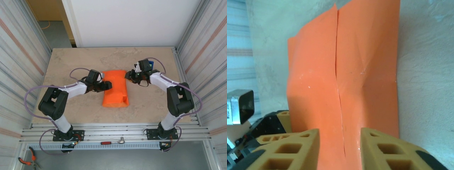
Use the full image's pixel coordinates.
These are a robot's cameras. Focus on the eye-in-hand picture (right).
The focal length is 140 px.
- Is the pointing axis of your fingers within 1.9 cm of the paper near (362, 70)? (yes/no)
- No.
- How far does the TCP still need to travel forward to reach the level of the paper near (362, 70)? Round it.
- 6 cm.
